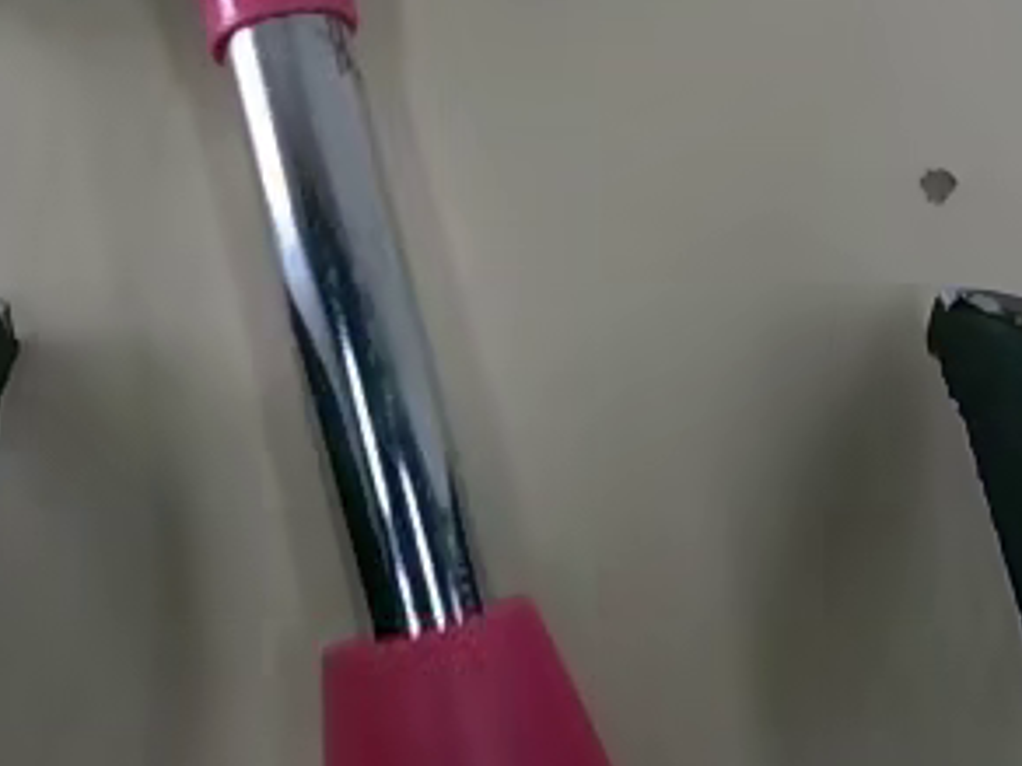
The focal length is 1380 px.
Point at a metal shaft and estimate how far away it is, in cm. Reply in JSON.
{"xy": [362, 348], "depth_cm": 10.1}
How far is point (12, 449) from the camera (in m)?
0.104
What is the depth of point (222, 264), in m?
0.108
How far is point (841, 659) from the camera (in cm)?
10.1
